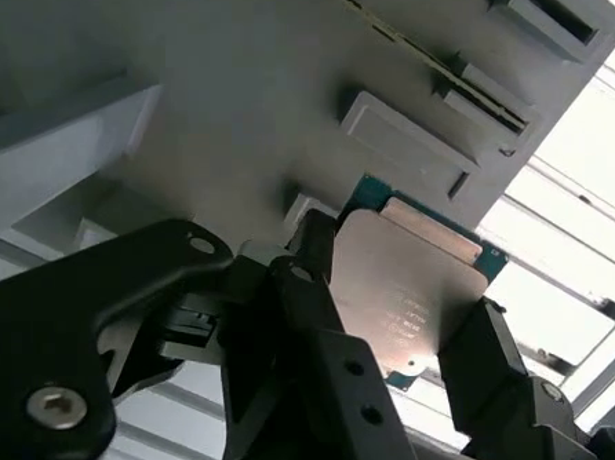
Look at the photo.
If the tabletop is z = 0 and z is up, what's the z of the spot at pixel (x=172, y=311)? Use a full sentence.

Measured up from the tabletop, the spot at pixel (x=172, y=311) is at 0.142 metres.

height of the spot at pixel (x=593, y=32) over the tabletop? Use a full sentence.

Relative to the tabletop, the height of the spot at pixel (x=593, y=32) is 0.028 metres.

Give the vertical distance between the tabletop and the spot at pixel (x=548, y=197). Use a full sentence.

The spot at pixel (x=548, y=197) is 0.000 metres above the tabletop.

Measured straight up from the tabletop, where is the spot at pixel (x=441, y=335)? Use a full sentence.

Relative to the tabletop, the height of the spot at pixel (x=441, y=335) is 0.105 metres.

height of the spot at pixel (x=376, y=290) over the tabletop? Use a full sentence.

Measured up from the tabletop, the spot at pixel (x=376, y=290) is at 0.105 metres.

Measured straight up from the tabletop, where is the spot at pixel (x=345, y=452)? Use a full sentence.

Relative to the tabletop, the height of the spot at pixel (x=345, y=452) is 0.179 metres.

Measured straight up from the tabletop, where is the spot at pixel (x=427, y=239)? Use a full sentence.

Relative to the tabletop, the height of the spot at pixel (x=427, y=239) is 0.102 metres.

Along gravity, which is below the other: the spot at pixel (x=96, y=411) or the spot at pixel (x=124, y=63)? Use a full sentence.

The one that's lower is the spot at pixel (x=124, y=63).

